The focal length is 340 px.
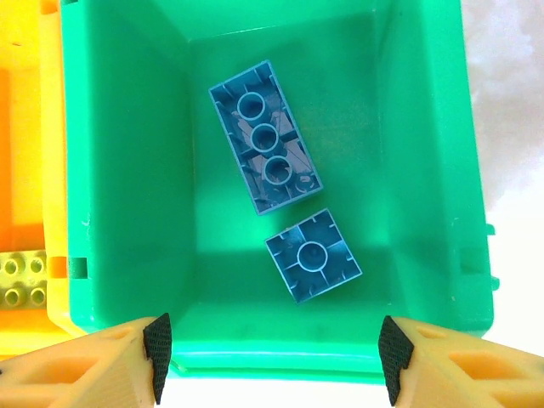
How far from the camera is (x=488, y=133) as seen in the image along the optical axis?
0.154 metres

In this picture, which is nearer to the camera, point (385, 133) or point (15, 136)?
point (385, 133)

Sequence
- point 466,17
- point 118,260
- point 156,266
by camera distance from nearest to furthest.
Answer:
point 118,260
point 156,266
point 466,17

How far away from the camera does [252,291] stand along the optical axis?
0.171m

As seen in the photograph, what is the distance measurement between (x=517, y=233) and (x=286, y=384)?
0.132 meters

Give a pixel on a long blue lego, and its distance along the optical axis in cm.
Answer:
(265, 136), 15.3 cm

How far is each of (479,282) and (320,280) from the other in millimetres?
75

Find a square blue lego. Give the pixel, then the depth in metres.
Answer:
[312, 255], 0.148 metres

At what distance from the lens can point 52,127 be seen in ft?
0.357

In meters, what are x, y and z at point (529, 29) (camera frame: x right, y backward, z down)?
(0.117, -0.151, -0.081)

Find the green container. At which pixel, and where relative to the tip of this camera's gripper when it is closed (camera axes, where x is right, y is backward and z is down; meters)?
(110, 170), offset (-0.055, -0.018, -0.048)

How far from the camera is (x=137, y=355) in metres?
0.073

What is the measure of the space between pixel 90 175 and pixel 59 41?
0.155 ft

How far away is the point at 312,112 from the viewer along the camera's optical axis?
0.167 m

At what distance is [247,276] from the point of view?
0.562ft

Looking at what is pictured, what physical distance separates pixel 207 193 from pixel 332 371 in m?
0.103

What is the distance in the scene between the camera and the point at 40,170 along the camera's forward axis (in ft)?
0.651

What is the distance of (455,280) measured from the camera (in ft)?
0.279

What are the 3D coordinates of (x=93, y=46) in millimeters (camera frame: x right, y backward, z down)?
(-58, -108, -52)

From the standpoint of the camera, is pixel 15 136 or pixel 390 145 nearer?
pixel 390 145
